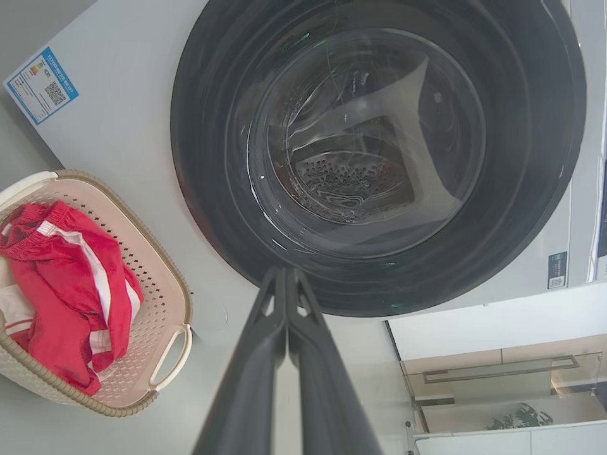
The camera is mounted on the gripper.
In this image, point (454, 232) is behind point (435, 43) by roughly 8 cm.
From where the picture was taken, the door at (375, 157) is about 42 cm away.
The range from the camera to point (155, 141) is 38 cm.
